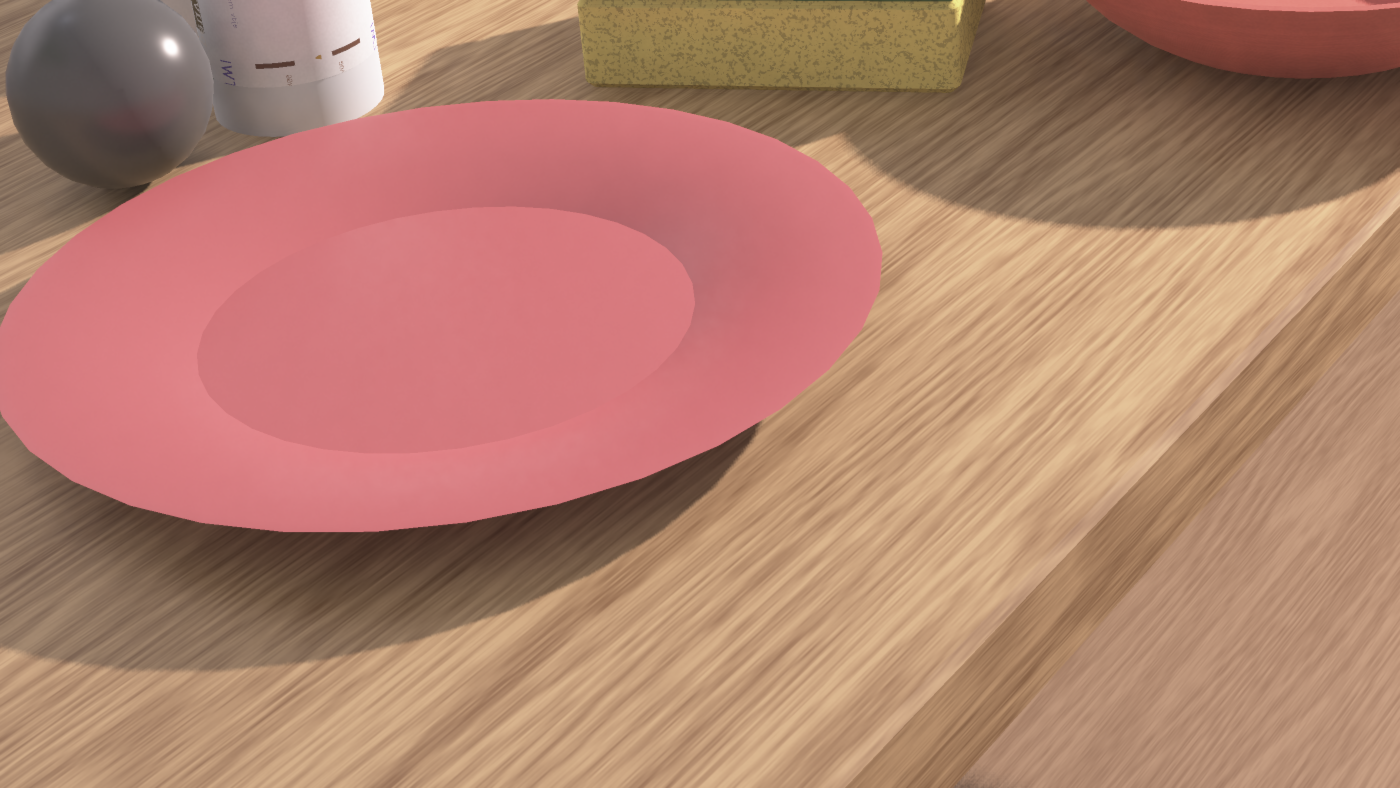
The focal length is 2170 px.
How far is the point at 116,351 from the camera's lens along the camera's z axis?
490 mm

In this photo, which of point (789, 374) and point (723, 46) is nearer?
point (789, 374)

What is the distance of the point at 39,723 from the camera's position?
39.3cm

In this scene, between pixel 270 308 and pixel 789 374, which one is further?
pixel 270 308

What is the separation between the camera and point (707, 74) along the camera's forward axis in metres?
0.61

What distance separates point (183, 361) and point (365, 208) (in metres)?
0.08

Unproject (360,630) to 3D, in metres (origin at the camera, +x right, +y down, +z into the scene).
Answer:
(-0.064, 0.045, 0.410)

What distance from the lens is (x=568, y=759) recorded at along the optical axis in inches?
14.70

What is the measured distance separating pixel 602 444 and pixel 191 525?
87 mm

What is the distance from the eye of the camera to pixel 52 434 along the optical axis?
0.45m

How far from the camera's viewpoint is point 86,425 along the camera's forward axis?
0.46 metres

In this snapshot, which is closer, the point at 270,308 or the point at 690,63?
the point at 270,308

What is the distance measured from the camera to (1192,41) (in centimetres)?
56.7

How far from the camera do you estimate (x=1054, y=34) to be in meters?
0.63

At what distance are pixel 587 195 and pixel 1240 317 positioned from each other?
0.17 metres

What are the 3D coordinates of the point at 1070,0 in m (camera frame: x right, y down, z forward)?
(0.111, -0.118, 0.652)

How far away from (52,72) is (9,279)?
0.179 ft
